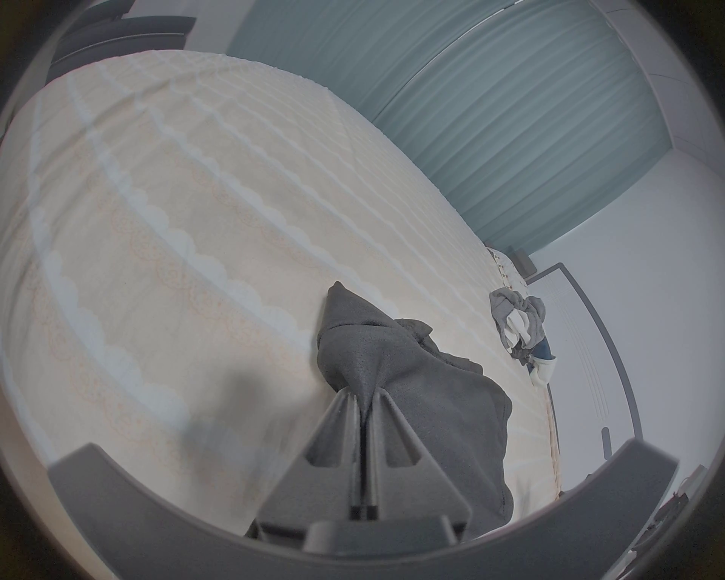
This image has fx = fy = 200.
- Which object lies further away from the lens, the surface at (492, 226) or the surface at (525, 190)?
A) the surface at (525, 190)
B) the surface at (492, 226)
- B
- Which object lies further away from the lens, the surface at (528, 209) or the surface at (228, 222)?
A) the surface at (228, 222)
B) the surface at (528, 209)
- B
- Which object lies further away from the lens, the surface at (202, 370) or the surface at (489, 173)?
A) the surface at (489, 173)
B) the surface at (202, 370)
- A
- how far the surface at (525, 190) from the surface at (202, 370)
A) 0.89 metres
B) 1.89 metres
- B
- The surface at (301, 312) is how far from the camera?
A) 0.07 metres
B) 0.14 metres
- B
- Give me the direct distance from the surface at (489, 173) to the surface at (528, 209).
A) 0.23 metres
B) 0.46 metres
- B
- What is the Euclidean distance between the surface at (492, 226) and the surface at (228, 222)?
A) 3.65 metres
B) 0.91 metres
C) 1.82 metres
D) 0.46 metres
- C
